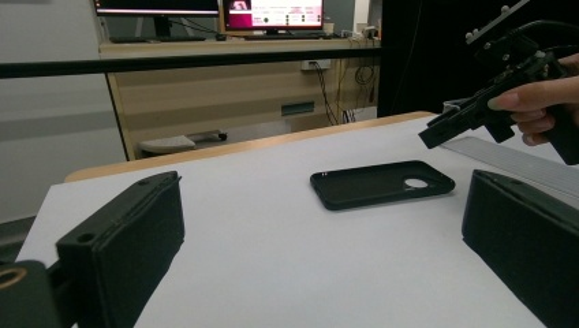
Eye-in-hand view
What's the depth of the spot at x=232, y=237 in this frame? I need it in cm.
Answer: about 28.7 centimetres
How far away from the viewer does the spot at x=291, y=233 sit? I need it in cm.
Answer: about 29.2 centimetres
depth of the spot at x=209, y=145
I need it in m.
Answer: about 2.177 metres
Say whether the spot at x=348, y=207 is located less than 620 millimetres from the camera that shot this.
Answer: yes
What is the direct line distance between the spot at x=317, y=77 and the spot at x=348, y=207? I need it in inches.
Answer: about 58.2 inches
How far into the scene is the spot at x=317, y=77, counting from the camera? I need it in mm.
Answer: about 1700 millimetres
